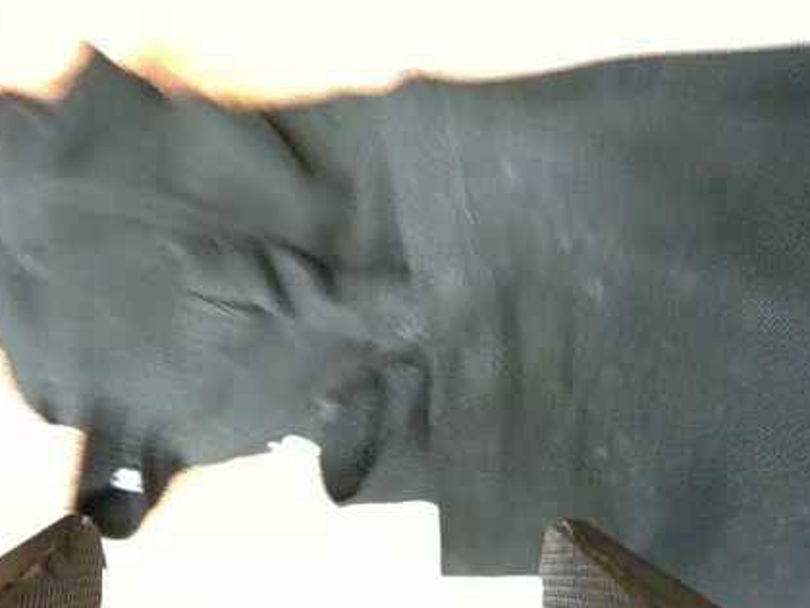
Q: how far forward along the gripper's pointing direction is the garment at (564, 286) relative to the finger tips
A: About 0.115 m.
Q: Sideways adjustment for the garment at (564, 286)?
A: 0.077 m right.
